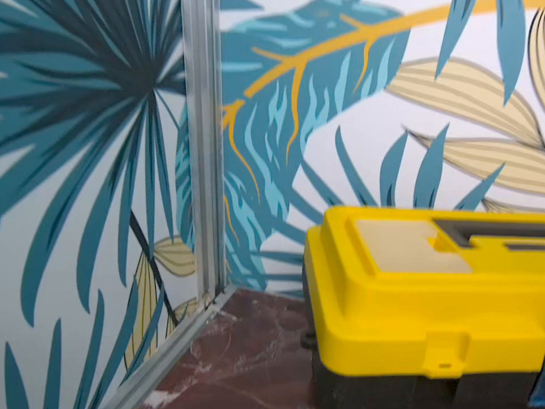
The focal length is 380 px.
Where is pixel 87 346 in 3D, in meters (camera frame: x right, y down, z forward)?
(-0.182, 0.136, 0.400)

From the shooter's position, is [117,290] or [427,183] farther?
[427,183]

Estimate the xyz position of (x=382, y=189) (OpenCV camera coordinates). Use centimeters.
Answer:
(14.7, -1.7, 49.3)

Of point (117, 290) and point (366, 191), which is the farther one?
point (366, 191)

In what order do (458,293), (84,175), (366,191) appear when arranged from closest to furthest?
(458,293) → (84,175) → (366,191)

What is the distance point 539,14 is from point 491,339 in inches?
13.97

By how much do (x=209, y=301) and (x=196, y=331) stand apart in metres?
0.117

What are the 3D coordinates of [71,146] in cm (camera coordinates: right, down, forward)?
(-16.8, -4.4, 36.0)

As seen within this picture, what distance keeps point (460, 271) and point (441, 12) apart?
1.011 ft

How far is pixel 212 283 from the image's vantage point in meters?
0.589

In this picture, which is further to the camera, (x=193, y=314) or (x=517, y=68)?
(x=193, y=314)

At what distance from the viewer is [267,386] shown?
386 millimetres

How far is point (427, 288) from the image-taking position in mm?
218

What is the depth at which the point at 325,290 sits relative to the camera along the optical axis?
0.845 feet

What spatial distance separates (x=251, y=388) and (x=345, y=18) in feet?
1.320

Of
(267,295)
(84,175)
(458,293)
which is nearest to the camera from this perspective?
(458,293)

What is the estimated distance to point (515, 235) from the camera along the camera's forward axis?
1.019ft

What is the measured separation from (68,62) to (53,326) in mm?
211

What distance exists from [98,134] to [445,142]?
378mm

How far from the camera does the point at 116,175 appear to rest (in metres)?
0.416

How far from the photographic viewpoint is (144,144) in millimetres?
451

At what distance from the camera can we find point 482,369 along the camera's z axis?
21.9 centimetres

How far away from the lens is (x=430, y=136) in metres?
0.457
